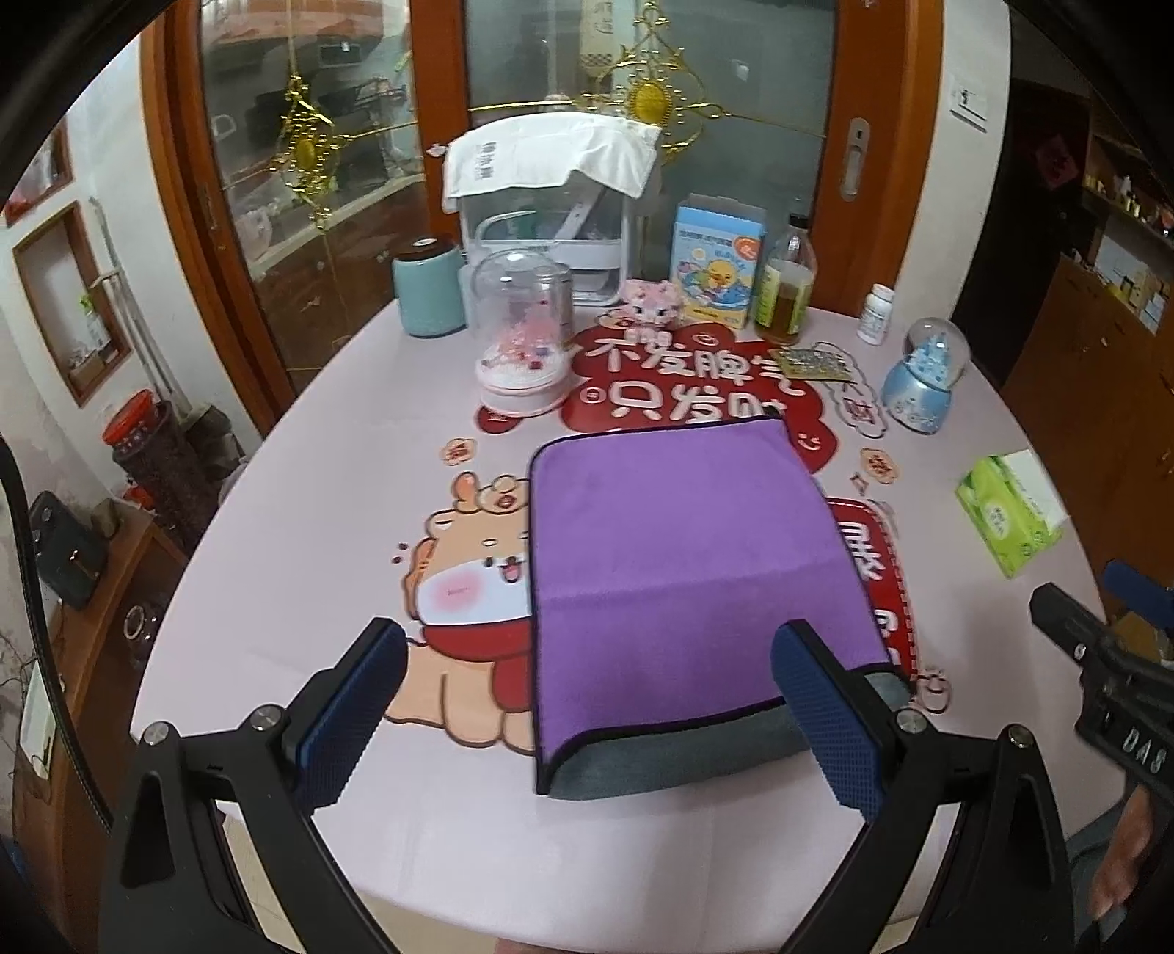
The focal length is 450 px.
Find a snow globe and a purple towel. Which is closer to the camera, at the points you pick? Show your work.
Snow globe: pixel (523, 365), depth ≈ 47.1 cm
Purple towel: pixel (674, 544), depth ≈ 37.8 cm
Comparison: 37.8 < 47.1
Closer to the camera: purple towel
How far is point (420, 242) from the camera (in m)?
0.538
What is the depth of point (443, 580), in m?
0.360
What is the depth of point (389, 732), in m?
0.276
